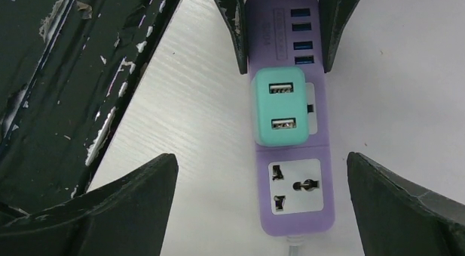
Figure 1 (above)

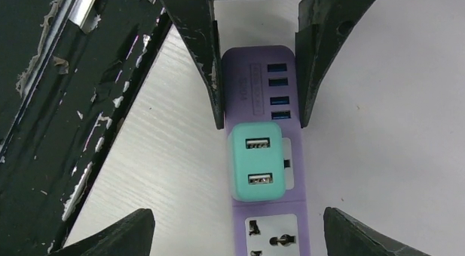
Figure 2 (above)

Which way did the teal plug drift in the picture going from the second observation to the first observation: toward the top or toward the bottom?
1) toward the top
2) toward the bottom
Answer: 1
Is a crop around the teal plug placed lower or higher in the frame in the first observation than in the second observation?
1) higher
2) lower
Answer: 1
